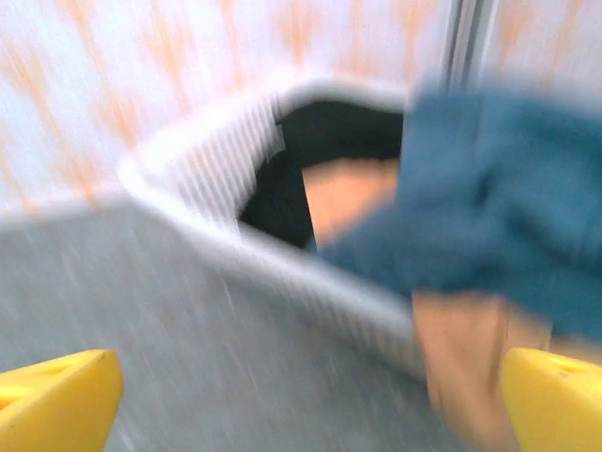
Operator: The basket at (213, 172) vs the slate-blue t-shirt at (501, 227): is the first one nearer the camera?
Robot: No
